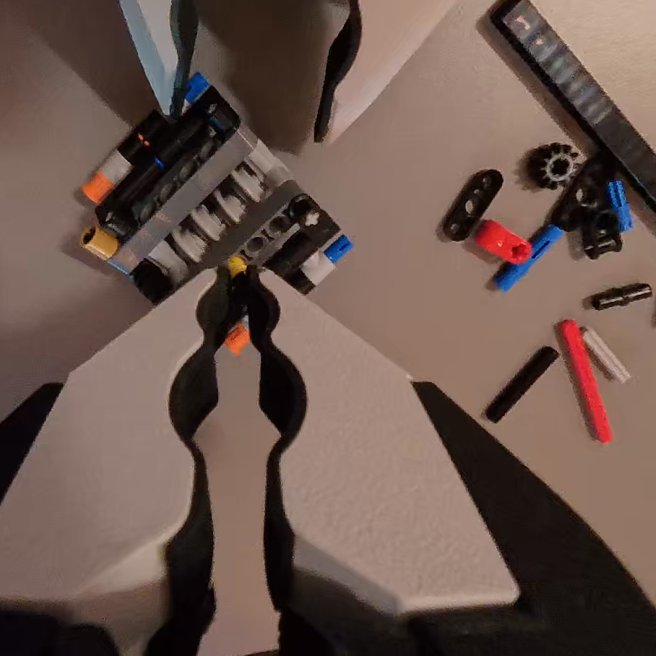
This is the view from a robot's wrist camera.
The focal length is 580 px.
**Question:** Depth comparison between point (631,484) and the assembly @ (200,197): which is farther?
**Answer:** point (631,484)

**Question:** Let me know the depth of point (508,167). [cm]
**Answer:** 18.6

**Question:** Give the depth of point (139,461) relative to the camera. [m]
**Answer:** 0.077

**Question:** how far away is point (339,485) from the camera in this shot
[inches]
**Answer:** 3.1

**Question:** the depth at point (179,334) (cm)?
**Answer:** 10.3

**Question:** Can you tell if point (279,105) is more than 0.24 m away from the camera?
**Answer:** no

